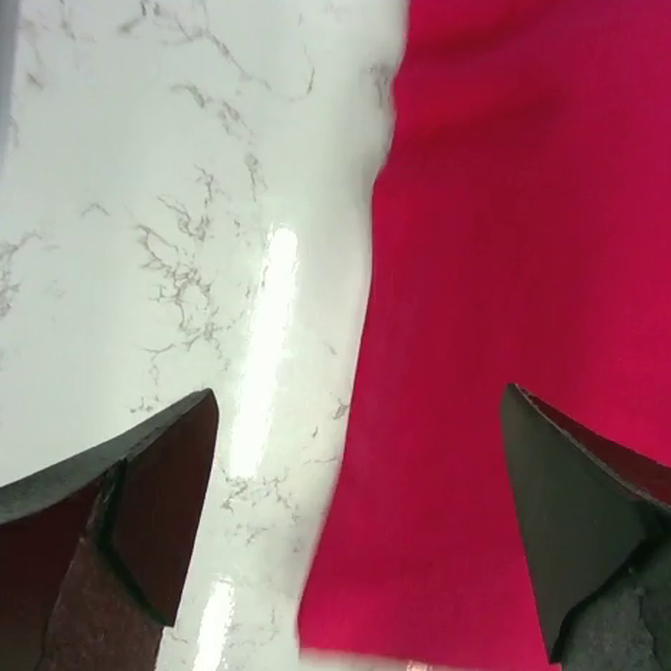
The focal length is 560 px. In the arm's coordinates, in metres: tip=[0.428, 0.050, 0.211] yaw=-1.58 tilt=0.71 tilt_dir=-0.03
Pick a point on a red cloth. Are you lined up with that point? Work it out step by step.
Red cloth: pixel (595, 188)
Spot straight below the gripper: (356, 308)
Error right in the picture ≈ 0.130 m
Error up in the picture ≈ 0.067 m
Picture right, in the arm's axes = (cos(yaw), sin(yaw)) = (cos(-1.58), sin(-1.58)) = (-0.009, -1.000)
Picture up, in the arm's axes = (-sin(yaw), cos(yaw)) = (1.000, -0.009)
Move = error right × picture right + error up × picture up = 0.130 × (-0.009, -1.000) + 0.067 × (1.000, -0.009) = (0.066, -0.131) m
Target = tip + move = (0.428, 0.050) + (0.066, -0.131) = (0.494, -0.081) m
Distance to move = √(0.066² + (-0.131)²) = 0.147 m
Lined up (within 0.02 m)? 0.147 ≥ 0.02, so no
